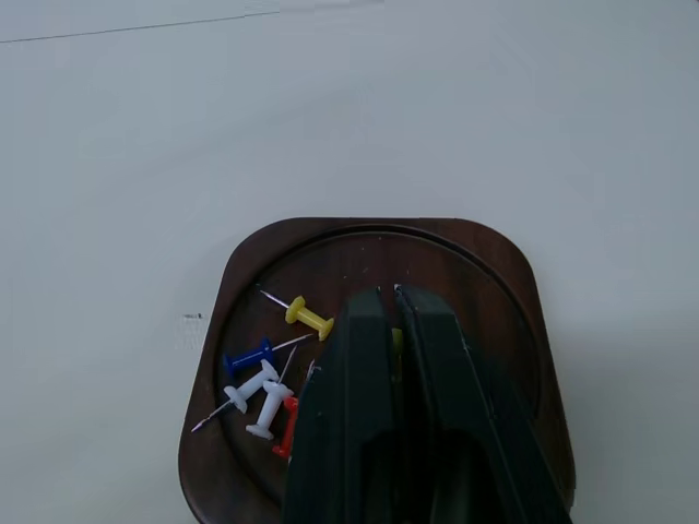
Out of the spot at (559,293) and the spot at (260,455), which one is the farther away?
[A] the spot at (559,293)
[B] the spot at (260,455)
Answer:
[A] the spot at (559,293)
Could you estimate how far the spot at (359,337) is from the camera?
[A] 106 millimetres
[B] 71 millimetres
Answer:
[B] 71 millimetres
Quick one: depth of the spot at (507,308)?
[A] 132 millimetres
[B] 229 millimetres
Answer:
[A] 132 millimetres
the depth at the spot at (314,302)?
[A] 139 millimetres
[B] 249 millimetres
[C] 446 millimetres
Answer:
[A] 139 millimetres
